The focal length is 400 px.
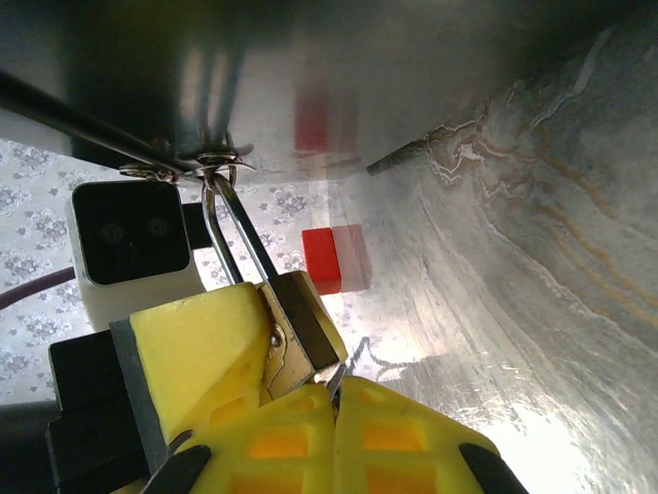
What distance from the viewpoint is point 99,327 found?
0.535ft

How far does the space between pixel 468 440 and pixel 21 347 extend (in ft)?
2.838

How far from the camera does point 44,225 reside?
2.107 ft

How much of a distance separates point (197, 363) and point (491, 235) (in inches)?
2.96

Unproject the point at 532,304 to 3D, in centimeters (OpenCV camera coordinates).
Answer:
(3.9, 1.1, 7.8)

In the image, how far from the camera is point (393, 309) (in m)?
0.191

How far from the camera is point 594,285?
61 millimetres

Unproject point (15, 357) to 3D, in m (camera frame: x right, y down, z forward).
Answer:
(-0.558, 0.195, 0.705)

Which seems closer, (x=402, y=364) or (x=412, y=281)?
(x=412, y=281)

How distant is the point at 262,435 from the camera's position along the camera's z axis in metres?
0.071

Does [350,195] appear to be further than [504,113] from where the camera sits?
Yes

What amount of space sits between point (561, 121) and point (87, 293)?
171mm

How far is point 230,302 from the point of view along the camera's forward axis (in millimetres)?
98

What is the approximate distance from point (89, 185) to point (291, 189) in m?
0.525

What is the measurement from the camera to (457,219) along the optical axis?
0.108 m

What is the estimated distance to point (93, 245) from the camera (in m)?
0.156

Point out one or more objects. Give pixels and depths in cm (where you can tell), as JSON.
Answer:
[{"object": "key", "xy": [333, 377]}, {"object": "padlock", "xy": [303, 319], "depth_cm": 9.6}]

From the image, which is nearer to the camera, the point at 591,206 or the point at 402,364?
the point at 591,206
